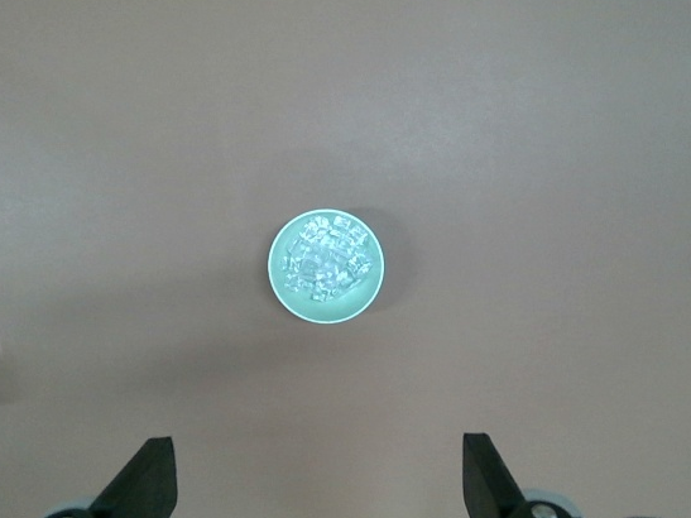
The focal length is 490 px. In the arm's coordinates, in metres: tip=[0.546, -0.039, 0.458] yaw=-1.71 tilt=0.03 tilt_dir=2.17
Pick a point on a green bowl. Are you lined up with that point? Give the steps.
Green bowl: pixel (341, 308)
Going straight down, the gripper lands at: (347, 266)
Error right in the picture ≈ -0.007 m
Error up in the picture ≈ -0.050 m
Picture right, in the arm's axes = (cos(yaw), sin(yaw)) = (cos(-1.71), sin(-1.71)) = (-0.139, -0.990)
Picture up, in the arm's axes = (-sin(yaw), cos(yaw)) = (0.990, -0.139)
Move = error right × picture right + error up × picture up = -0.007 × (-0.139, -0.990) + (-0.050) × (0.990, -0.139) = (-0.049, 0.014) m
New position = tip + move = (0.546, -0.039) + (-0.049, 0.014) = (0.497, -0.025) m
Length of the move = √((-0.049)² + 0.014²) = 0.051 m
Lined up (within 0.02 m)? 0.051 ≥ 0.02, so no
